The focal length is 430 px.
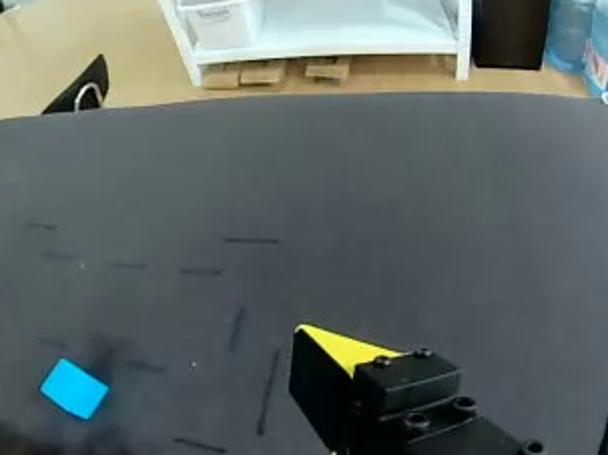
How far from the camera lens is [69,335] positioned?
0.295 m

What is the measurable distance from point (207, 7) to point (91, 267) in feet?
4.445

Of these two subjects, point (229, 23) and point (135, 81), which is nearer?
point (229, 23)

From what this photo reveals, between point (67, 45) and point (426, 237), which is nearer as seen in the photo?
point (426, 237)

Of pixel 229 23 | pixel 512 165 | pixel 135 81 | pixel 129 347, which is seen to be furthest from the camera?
pixel 135 81

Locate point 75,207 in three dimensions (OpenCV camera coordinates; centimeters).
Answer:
(-22.5, -1.8, 37.7)

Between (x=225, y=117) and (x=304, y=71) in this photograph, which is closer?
(x=225, y=117)

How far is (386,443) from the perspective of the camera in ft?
0.259

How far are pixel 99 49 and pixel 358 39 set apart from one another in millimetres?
1604

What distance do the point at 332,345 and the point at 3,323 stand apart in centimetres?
33.8

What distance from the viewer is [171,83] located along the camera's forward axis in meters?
1.803

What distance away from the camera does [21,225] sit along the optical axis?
371 mm

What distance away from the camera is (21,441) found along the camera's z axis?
0.239 m

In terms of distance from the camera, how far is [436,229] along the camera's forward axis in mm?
321

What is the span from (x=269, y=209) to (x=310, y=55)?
1.339 metres

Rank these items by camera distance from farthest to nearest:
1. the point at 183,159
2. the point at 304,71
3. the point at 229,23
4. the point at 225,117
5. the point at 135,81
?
the point at 135,81 > the point at 304,71 > the point at 229,23 > the point at 225,117 > the point at 183,159

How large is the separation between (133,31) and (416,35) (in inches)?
66.89

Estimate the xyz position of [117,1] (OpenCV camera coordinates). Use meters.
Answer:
(-1.281, -1.693, 2.587)

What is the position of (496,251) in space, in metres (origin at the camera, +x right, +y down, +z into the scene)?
(0.151, 0.021, 0.303)

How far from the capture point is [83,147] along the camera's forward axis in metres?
0.431

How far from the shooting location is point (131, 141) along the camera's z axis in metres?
0.425

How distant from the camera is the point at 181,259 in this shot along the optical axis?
0.331m

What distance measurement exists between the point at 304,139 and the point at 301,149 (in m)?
0.014
